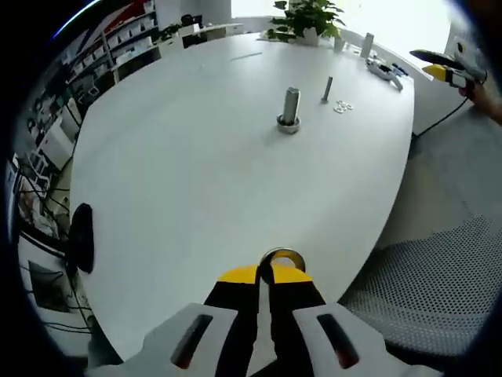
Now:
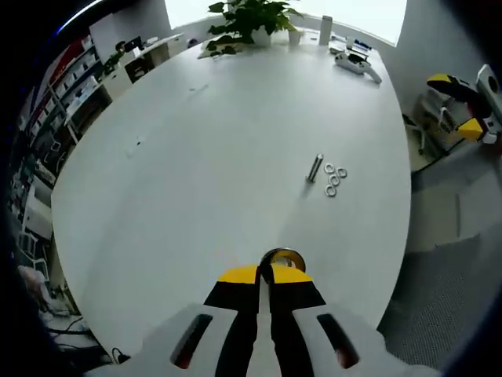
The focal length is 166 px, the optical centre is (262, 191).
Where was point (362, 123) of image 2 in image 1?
[374, 97]
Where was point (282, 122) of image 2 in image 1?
[312, 78]
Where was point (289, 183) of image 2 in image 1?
[309, 99]
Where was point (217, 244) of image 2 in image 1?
[246, 110]
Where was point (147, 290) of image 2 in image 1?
[165, 135]
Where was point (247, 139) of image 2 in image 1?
[285, 78]
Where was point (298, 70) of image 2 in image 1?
[334, 62]
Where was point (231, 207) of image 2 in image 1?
[264, 98]
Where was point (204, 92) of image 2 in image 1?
[259, 56]
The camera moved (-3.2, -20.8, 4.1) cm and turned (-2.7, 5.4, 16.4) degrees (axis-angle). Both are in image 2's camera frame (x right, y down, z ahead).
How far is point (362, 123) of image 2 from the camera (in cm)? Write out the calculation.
In image 1: (374, 97)
Lens distortion: too large to triangulate
Depth: about 31.3 cm
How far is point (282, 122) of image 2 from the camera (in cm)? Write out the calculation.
In image 1: (312, 78)
Lens distortion: too large to triangulate
Depth: about 30.9 cm
